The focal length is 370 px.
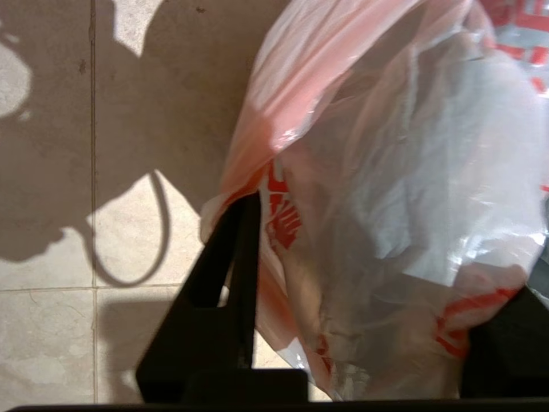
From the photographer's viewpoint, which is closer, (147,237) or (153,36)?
(153,36)

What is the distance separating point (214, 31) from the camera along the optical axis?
31.8cm

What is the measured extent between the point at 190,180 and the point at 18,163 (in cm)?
13.4

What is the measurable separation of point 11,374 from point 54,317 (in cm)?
7.2

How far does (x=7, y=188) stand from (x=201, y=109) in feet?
0.556

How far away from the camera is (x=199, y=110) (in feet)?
1.099

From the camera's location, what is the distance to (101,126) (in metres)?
0.318

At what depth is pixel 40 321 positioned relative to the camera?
35.9 cm

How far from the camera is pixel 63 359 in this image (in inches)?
14.86

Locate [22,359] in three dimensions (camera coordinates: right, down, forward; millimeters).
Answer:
(-240, 146, 367)

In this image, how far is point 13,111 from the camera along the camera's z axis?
0.977ft

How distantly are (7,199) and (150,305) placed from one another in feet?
0.508

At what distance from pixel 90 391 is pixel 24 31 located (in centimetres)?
34.1

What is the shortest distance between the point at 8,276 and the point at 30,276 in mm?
16

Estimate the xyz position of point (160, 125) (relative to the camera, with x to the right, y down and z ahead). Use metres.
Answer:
(-0.099, -0.070, 0.330)

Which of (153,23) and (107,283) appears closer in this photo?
(153,23)

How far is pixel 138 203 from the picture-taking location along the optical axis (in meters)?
0.347

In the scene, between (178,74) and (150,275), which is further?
(150,275)

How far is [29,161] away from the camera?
312 millimetres

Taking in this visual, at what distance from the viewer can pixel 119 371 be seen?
398 mm

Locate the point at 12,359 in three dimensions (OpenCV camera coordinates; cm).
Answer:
(-24.7, 14.5, 36.4)
